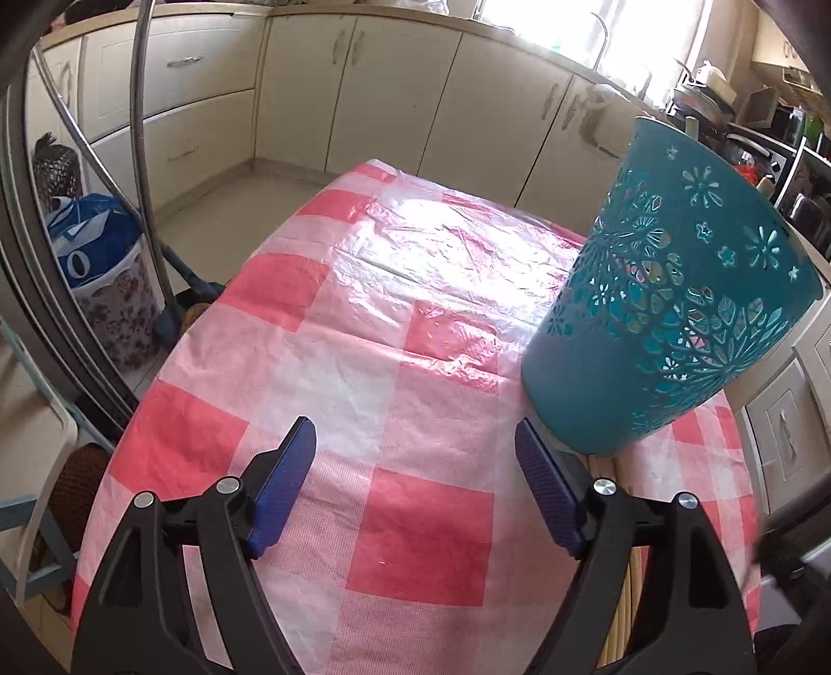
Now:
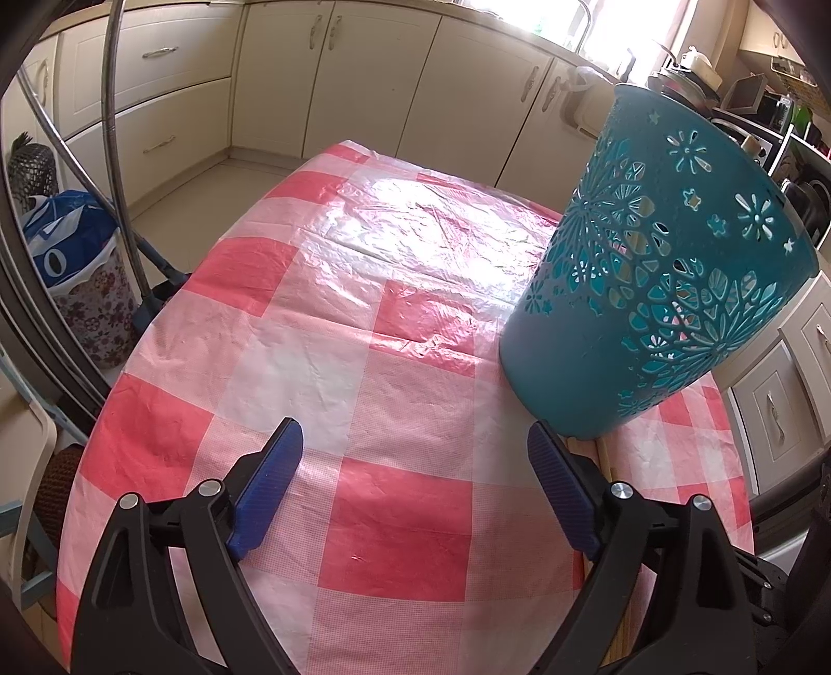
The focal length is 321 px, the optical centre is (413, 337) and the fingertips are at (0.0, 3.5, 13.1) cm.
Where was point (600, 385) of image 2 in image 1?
[616, 404]
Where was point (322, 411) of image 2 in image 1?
[355, 423]
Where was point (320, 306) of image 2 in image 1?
[352, 324]
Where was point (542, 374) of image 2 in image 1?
[561, 393]
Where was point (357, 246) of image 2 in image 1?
[387, 266]
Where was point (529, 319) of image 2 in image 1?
[550, 340]
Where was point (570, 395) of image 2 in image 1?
[588, 414]
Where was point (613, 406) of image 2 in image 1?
[627, 424]
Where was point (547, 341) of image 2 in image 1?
[567, 362]
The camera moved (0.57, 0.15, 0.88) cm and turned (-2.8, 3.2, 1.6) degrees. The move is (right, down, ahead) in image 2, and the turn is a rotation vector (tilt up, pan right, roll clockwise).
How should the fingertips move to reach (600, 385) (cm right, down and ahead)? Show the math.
In image 1: (616, 404)
Lens distortion: too large to triangulate
Estimated depth ~ 12.5 cm
Right of the camera ~ 8.4 cm
Down from the camera ~ 2.1 cm
Offset = (right, down, depth) - fingertips = (8.4, 2.1, 12.5) - (0.0, 3.5, 13.1) = (8.4, -1.4, -0.6) cm
Between the fingers? no
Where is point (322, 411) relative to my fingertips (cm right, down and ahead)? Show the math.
In image 1: (355, 423)
Lens distortion: too large to triangulate
Estimated depth ~ 13.0 cm
Right of the camera ~ -3.9 cm
Down from the camera ~ 3.1 cm
Offset = (right, down, depth) - fingertips = (-3.9, 3.1, 13.0) - (0.0, 3.5, 13.1) = (-3.9, -0.4, -0.1) cm
Between the fingers? maybe
